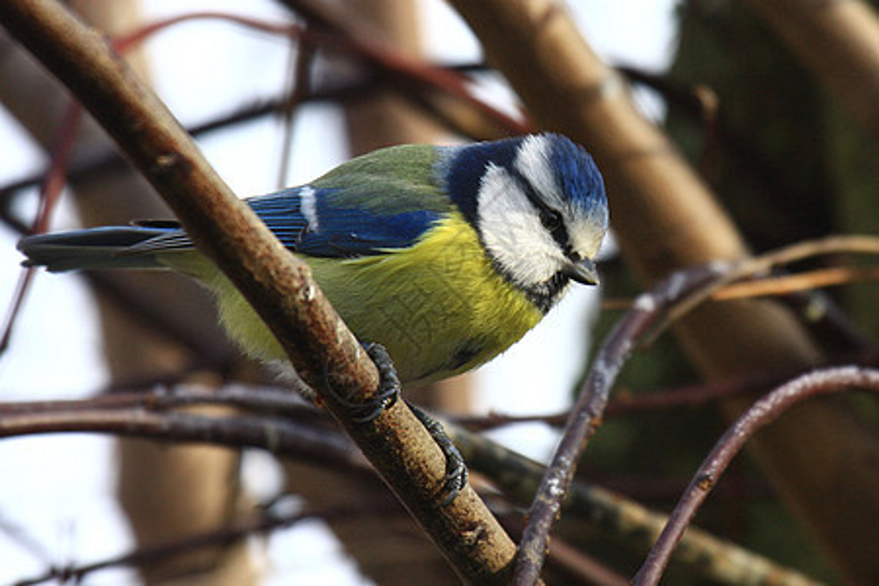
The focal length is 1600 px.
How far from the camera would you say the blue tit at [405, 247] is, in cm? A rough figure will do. ~30 centimetres
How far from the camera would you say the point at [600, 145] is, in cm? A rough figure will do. ~34 centimetres
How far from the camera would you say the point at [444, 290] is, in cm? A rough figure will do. ~29 centimetres
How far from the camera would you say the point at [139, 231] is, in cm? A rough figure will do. ~32 centimetres
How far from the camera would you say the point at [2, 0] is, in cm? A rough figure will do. ~19 centimetres
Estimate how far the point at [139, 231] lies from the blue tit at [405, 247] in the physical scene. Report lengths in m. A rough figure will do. ~0.06 metres
